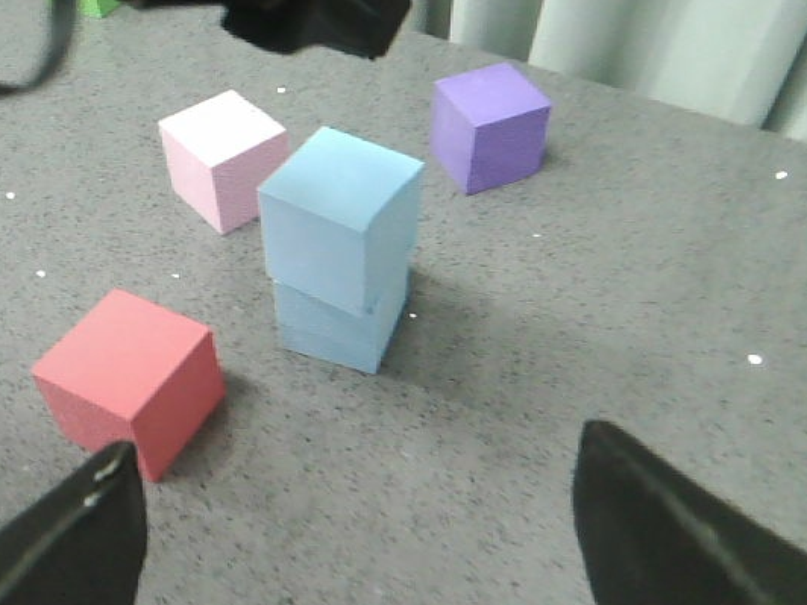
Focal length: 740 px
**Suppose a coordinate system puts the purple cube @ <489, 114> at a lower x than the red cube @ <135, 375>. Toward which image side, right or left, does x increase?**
left

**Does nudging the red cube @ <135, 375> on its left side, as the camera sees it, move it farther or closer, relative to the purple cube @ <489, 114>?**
closer

